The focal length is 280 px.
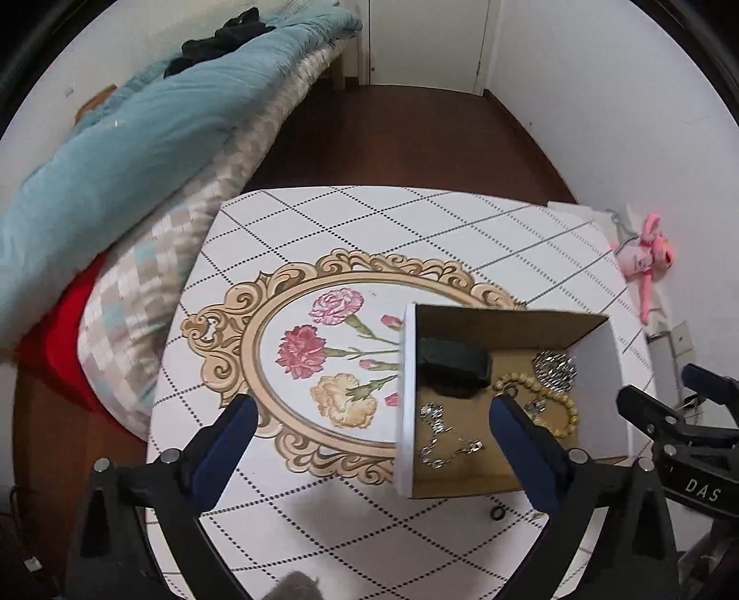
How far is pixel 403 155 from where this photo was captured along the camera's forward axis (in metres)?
1.097

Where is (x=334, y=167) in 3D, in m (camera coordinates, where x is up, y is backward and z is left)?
(0.597, -1.048, 0.152)

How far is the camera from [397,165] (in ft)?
3.484

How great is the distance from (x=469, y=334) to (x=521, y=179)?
48.36 inches

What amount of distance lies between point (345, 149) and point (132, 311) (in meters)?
1.150

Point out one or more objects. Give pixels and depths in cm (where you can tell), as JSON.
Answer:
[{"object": "small black ring", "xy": [498, 513]}, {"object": "open cardboard box", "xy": [407, 406], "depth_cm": 15.0}, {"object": "table", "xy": [350, 221], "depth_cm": 30.6}]

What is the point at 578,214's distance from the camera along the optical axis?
654 millimetres

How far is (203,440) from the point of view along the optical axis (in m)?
0.073

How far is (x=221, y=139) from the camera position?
1.163 ft

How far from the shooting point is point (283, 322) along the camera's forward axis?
25.0 cm

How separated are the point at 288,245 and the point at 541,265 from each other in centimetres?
28.7

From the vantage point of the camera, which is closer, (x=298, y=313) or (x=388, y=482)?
(x=388, y=482)

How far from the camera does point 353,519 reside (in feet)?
0.574

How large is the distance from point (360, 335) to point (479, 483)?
0.508ft

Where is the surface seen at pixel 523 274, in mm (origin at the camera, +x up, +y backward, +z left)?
(42, -276, -166)

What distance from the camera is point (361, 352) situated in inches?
9.36

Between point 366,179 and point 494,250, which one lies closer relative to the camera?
point 494,250

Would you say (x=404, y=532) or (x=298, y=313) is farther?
(x=298, y=313)
